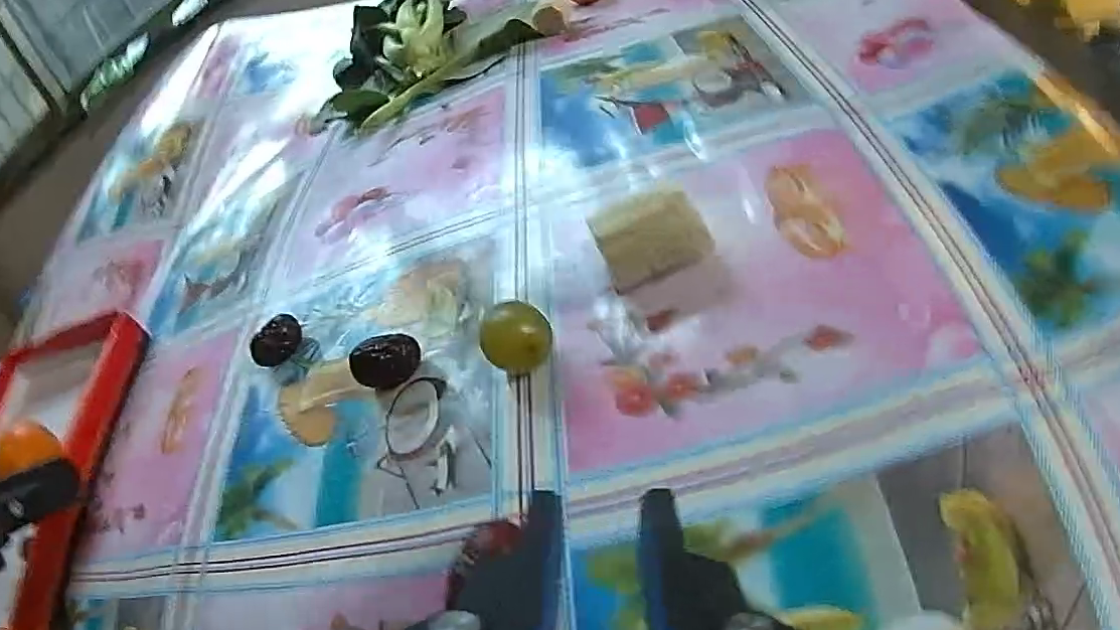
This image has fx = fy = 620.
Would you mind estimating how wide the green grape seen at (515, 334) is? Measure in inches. 0.9 inches.
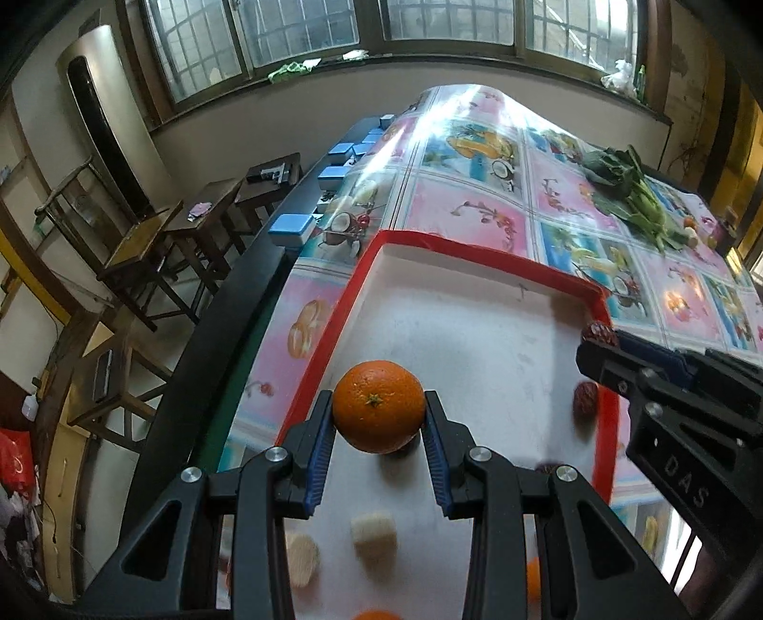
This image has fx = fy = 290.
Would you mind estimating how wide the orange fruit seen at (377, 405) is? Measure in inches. 1.3 inches.
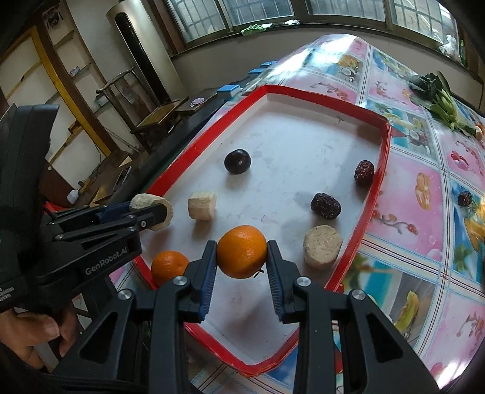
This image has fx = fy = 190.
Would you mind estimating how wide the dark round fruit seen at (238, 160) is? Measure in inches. 1.1 inches.
